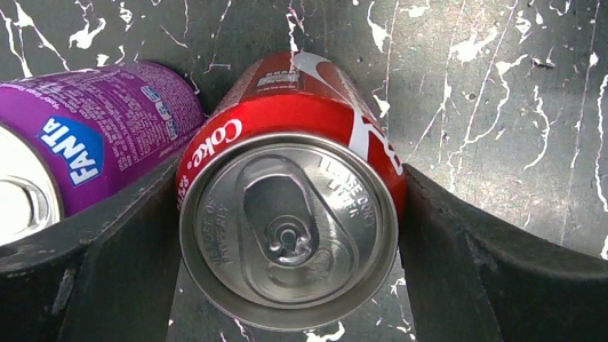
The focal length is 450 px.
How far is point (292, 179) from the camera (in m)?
0.109
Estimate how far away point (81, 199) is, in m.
0.124
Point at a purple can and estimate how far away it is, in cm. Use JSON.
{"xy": [45, 146], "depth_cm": 12.0}
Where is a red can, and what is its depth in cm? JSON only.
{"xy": [290, 181], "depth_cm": 10.9}
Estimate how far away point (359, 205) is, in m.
0.112
